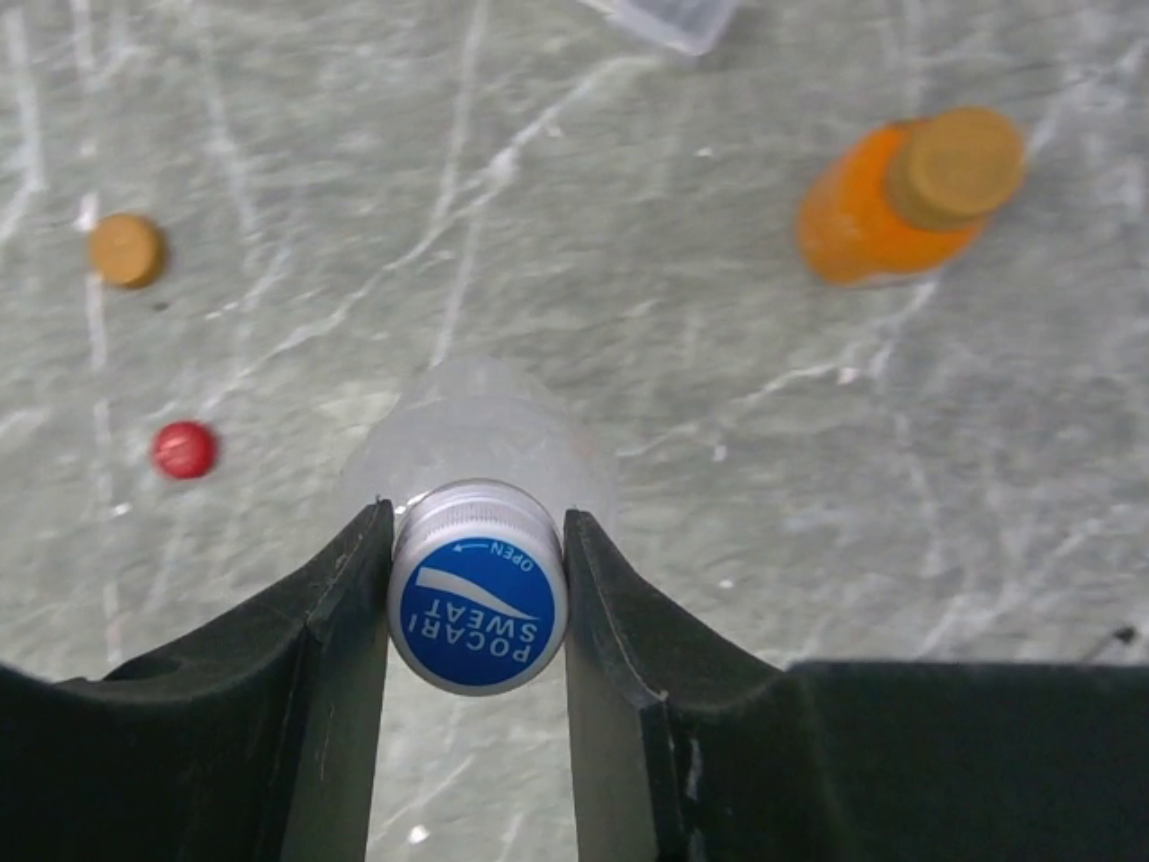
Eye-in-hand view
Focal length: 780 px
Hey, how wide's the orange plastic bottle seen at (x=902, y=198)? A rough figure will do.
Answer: 0.06 m.
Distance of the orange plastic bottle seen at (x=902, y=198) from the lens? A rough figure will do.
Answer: 0.29 m.
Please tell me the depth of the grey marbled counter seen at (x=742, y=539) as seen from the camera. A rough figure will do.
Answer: 0.40 m.
